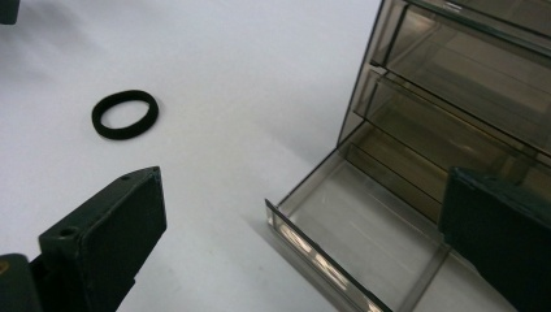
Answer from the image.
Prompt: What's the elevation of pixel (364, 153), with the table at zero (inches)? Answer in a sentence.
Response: It's 0.7 inches up.

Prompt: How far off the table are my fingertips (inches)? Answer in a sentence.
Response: I'd estimate 2.3 inches.

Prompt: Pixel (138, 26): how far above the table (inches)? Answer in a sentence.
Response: Its height is 0.0 inches.

